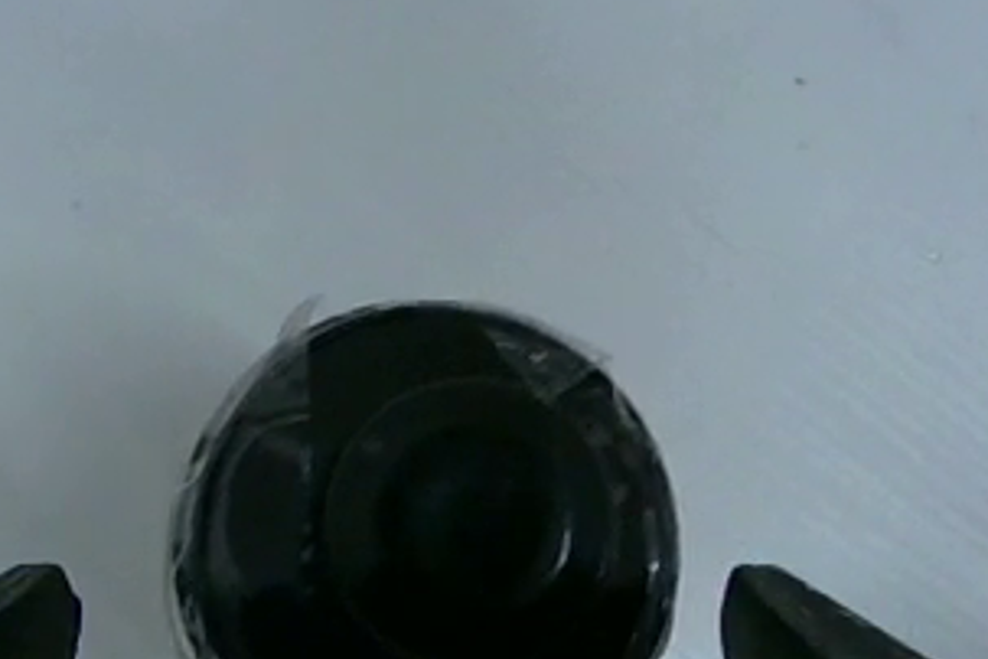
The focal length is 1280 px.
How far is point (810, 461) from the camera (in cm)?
26.0
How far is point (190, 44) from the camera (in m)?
0.261
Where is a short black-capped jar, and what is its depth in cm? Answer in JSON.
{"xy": [425, 566], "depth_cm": 12.8}
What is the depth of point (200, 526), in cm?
14.1
